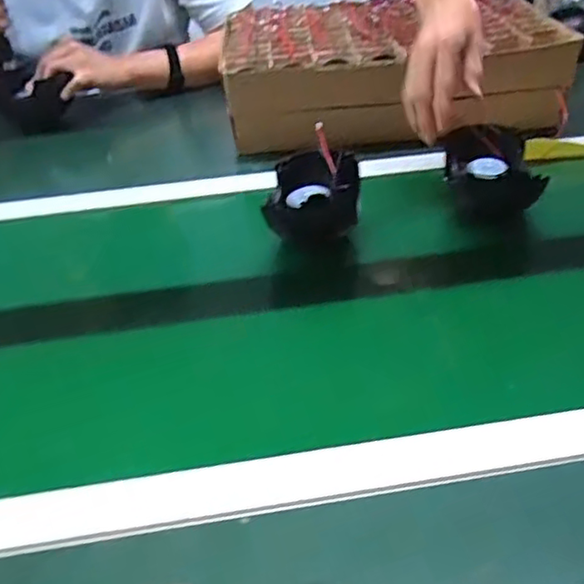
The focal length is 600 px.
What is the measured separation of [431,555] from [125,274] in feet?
2.920

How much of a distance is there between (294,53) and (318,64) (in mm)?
47

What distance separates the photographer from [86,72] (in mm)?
905

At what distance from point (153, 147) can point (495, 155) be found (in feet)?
1.988

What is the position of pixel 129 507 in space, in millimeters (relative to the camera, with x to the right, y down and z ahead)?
(-108, 144, 392)

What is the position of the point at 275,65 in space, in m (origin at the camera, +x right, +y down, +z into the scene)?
(-0.019, -0.270, 0.756)

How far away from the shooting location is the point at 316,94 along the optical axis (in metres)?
0.755

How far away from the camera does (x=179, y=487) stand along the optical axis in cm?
41.1

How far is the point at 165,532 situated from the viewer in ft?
1.230

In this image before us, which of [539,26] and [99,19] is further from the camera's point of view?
[99,19]

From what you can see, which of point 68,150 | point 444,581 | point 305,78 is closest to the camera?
point 444,581

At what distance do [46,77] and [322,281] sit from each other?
1.732 ft

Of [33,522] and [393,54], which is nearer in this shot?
[33,522]

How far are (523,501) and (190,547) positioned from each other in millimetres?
223

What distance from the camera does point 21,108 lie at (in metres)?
0.929

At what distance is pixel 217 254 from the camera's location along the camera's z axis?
118.8 cm

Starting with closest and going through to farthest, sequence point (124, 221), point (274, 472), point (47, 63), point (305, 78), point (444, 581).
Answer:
point (444, 581)
point (274, 472)
point (305, 78)
point (47, 63)
point (124, 221)

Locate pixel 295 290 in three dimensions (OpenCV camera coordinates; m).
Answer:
(0.004, 0.000, 0.638)

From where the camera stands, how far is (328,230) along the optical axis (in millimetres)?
616

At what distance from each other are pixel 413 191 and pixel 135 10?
0.624 meters

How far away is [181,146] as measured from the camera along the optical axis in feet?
3.502

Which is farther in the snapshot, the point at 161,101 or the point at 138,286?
the point at 138,286

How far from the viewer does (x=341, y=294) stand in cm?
66.1
